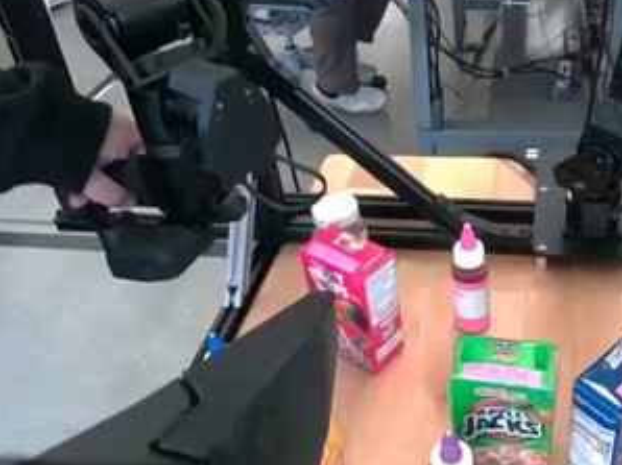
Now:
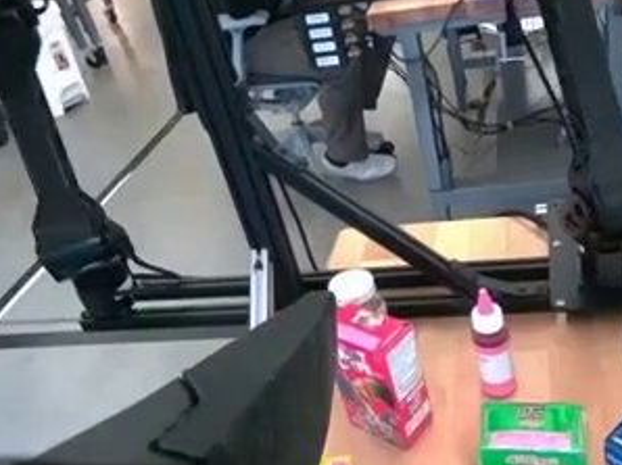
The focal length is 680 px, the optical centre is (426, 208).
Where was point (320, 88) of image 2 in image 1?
[313, 15]
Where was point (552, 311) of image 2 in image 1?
[533, 255]
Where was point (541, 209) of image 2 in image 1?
[532, 154]
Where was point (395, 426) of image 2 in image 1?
[366, 351]
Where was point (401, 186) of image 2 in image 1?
[390, 121]
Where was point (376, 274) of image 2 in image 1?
[361, 201]
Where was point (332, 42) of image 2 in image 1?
out of view
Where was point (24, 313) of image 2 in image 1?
out of view
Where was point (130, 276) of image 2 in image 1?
hidden
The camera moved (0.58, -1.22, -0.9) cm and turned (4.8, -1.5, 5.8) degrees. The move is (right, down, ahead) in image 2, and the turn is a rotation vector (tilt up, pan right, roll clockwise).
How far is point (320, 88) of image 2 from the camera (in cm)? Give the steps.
Match in image 1: (313, 15)
Lens distortion: small
With the camera's turn undone = (313, 15) rotated by (-4.8, 1.5, -5.8) degrees = (318, 87)
Shift in x = 318 - 320 = -2 px, too small to triangulate
Estimated depth ≈ 258.3 cm
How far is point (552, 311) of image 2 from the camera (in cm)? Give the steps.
Match in image 1: (533, 255)
Lens distortion: small
With the camera's turn undone = (533, 255) rotated by (-4.8, 1.5, -5.8) degrees = (559, 301)
Shift in y = 301 - 311 = -10 px
Pixels from centre = 301 - 208 = 93 px
Depth = (focal length × move down - pixels from centre × move ahead) / shift = (680 × (-1.22) - 93 × (-0.9)) / (-10) = (-829.6 - (-83.7)) / (-10) = -745.9 / (-10) = 74.6 cm
